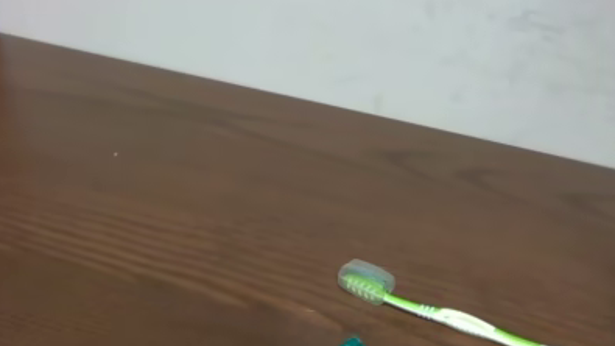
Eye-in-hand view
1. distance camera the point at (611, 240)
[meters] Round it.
0.44 m
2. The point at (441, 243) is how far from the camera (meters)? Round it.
0.41 m
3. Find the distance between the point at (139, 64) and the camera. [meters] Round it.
0.67 m
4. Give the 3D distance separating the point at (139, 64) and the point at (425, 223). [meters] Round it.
0.44 m
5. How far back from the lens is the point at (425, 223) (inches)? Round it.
17 in
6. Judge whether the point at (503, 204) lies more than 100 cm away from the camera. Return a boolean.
False
